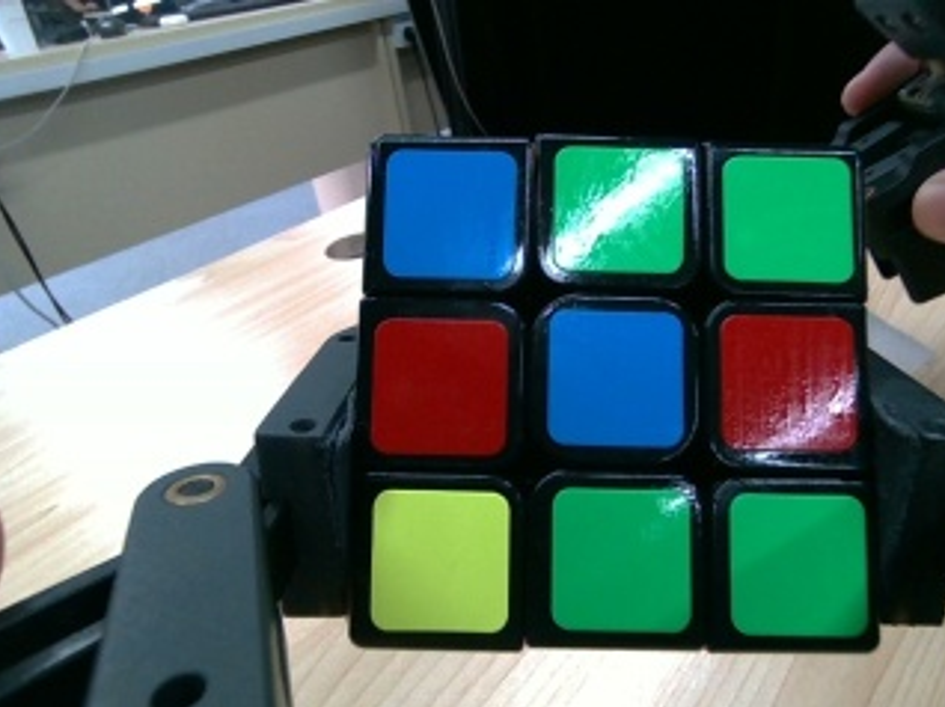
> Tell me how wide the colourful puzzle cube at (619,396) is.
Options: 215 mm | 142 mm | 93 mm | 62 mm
62 mm
